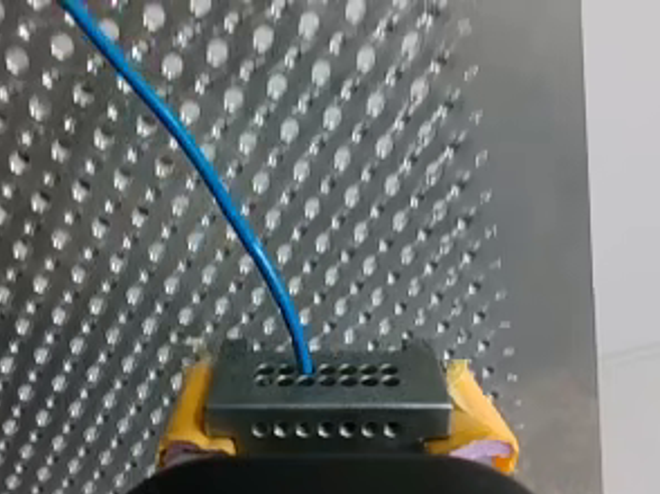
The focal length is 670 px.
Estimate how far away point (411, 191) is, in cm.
32.6
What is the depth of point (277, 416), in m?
0.112
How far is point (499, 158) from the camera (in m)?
0.320
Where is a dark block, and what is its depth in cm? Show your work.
Position in the image: (331, 387)
Opposite edges: (205, 396), (447, 396)
Size in pixels = 447 - 205 = 242 px
True size ~ 4.1 cm
Depth = focal length * true size / size in pixels = 670 * 4.1 / 242 = 11.4 cm
